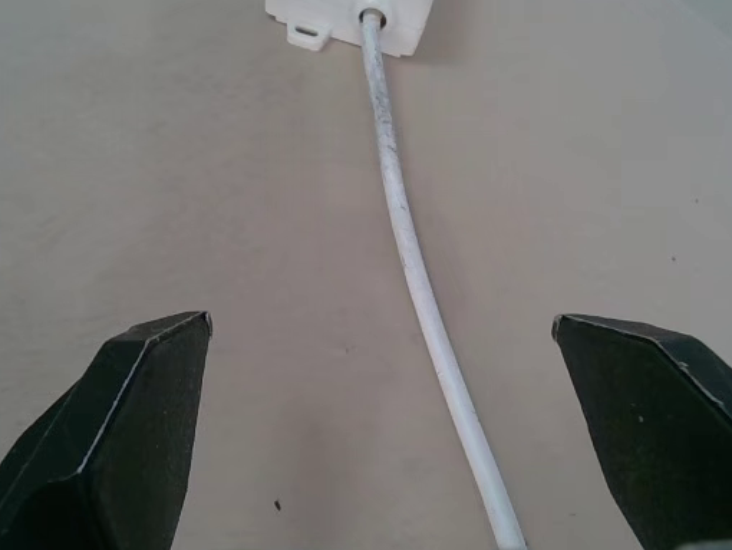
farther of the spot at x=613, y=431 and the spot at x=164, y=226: spot at x=164, y=226
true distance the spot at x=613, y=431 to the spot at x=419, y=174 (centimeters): 10.7
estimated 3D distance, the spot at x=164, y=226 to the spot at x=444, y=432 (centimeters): 9.2
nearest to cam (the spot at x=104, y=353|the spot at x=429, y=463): spot at x=104, y=353
